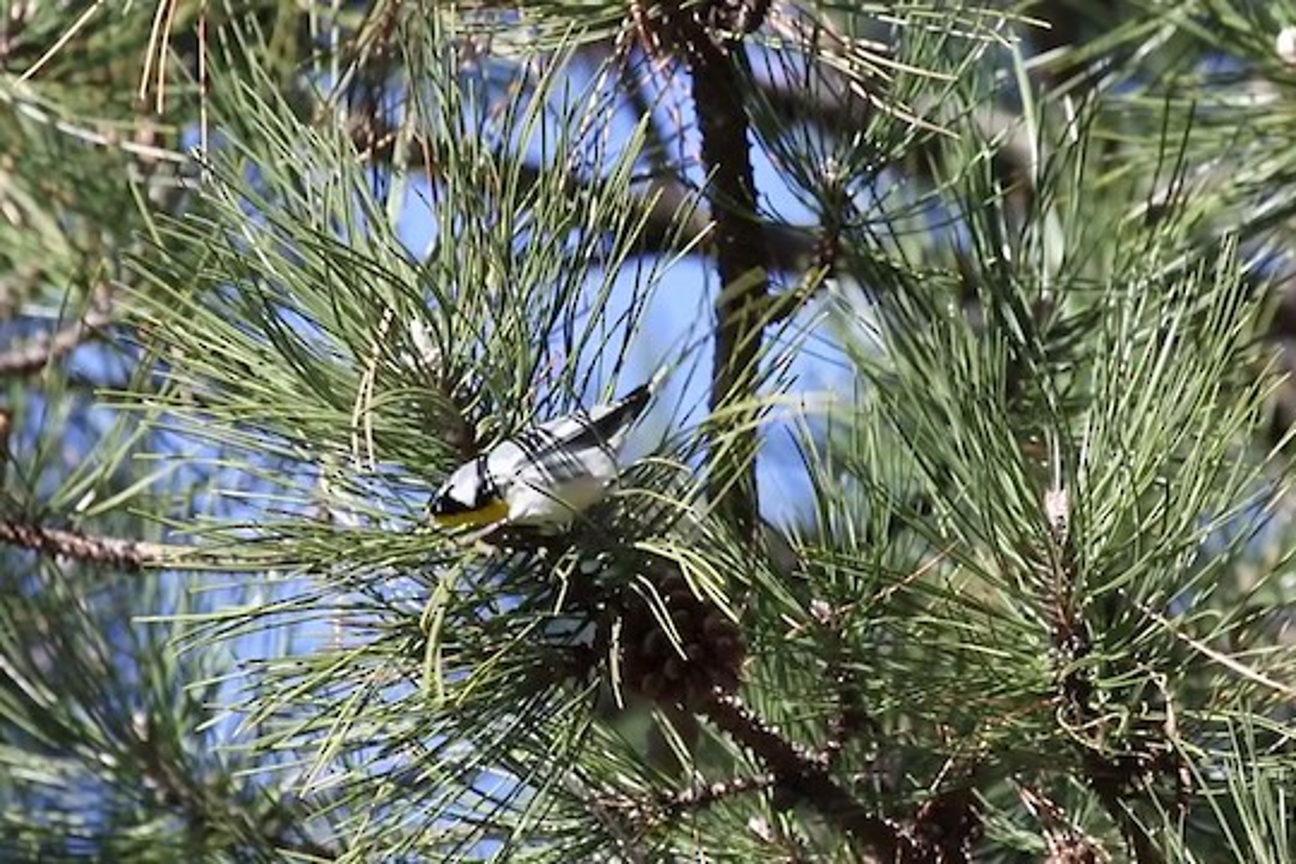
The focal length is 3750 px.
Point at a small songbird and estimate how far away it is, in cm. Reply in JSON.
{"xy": [543, 471], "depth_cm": 172.6}
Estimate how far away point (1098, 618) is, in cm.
187.7
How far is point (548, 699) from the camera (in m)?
1.84
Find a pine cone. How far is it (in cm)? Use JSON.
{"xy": [682, 654], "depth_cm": 177.5}
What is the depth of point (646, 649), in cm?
182.0
